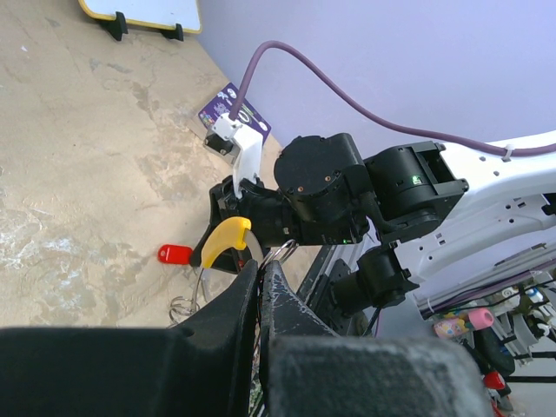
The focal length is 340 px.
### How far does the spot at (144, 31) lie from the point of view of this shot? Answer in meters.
About 0.613 m from the camera.

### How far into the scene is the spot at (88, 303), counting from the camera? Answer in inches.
Its depth is about 12.1 in.

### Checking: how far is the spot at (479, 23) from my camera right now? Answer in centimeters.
59.9 cm or so.

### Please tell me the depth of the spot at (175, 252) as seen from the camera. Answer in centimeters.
Approximately 39.5 cm.

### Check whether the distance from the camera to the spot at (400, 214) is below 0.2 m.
no

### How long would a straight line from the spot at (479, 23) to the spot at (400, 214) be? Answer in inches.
About 20.6 in apart.

